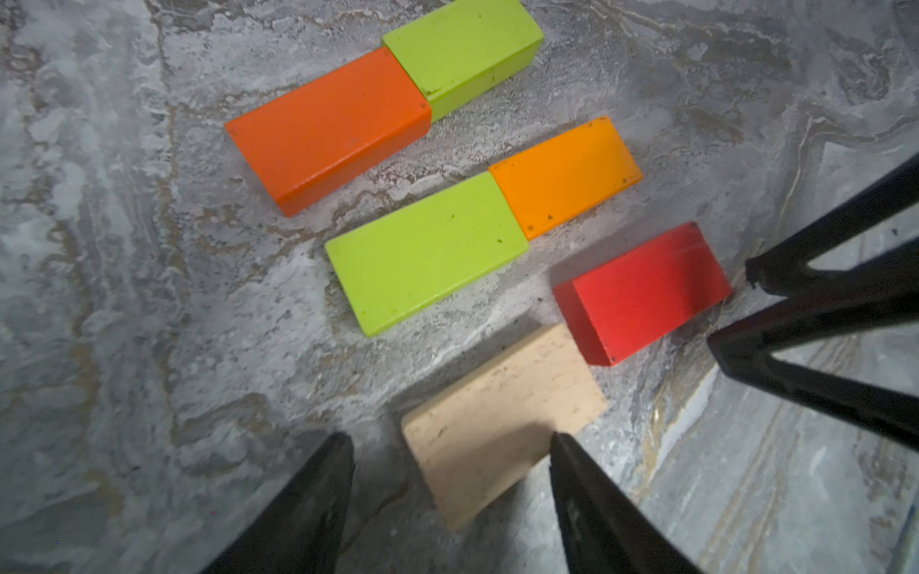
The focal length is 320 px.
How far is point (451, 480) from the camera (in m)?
0.09
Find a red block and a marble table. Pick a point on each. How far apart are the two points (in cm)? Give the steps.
Red block: at (642, 292), depth ~ 10.7 cm
Marble table: at (149, 297), depth ~ 9.2 cm
Difference across the image ~ 15.1 cm
Depth difference = 10.7 - 9.2 = 1.5 cm
Total distance = sqrt(difference across the image**2 + depth difference**2) = sqrt(15.1**2 + 1.5**2) = 15.2 cm
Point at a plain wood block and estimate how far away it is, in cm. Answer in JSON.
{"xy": [501, 422], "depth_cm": 9.1}
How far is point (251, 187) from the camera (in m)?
0.10
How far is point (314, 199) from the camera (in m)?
0.10
